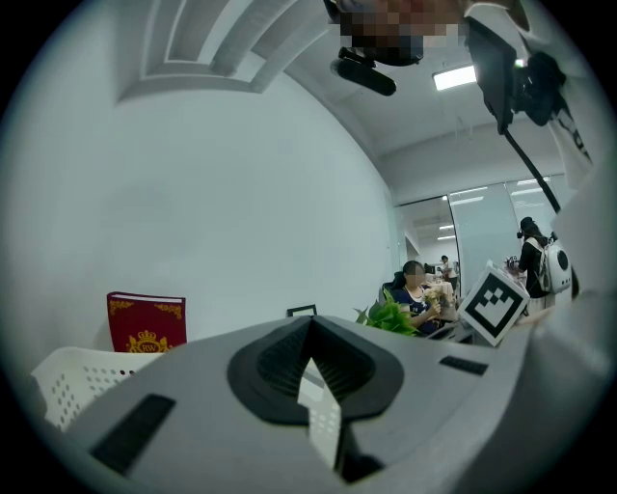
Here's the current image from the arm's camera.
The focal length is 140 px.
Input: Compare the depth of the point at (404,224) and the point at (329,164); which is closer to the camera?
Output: the point at (329,164)
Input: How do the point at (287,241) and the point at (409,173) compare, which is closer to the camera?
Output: the point at (287,241)
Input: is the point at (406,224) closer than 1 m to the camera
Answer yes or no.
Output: no
